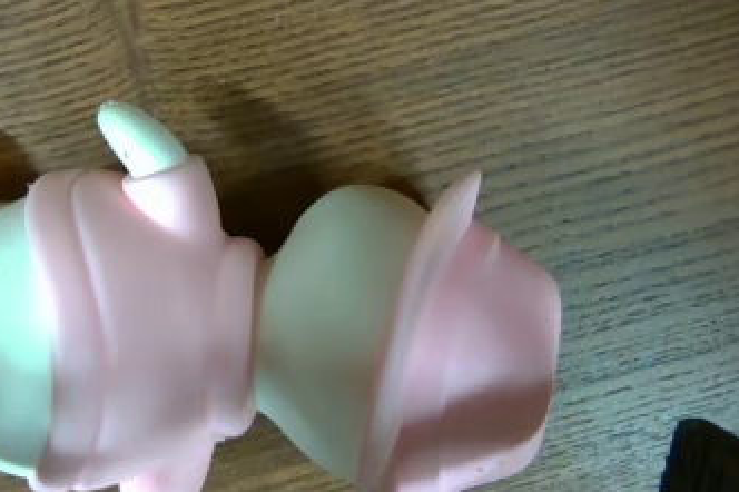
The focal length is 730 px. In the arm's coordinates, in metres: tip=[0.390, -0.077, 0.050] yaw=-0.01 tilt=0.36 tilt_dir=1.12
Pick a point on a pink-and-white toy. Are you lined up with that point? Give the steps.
Pink-and-white toy: at (116, 328)
Going straight down, the gripper lands at: (307, 397)
Error right in the picture ~ -0.028 m
Error up in the picture ~ 0.011 m
Picture right, in the arm's axes = (cos(yaw), sin(yaw)) = (cos(-0.01), sin(-0.01)) = (1.000, -0.010)
Picture up, in the arm's axes = (-sin(yaw), cos(yaw)) = (0.010, 1.000)
Move = error right * picture right + error up * picture up = -0.028 * (1.000, -0.010) + 0.011 * (0.010, 1.000) = (-0.028, 0.011) m
Target = tip + move = (0.390, -0.077) + (-0.028, 0.011) = (0.362, -0.066) m
Length of the move = sqrt((-0.028)**2 + 0.011**2) = 0.030 m
Lined up (within 0.02 m)? 0.030 >= 0.02, so no
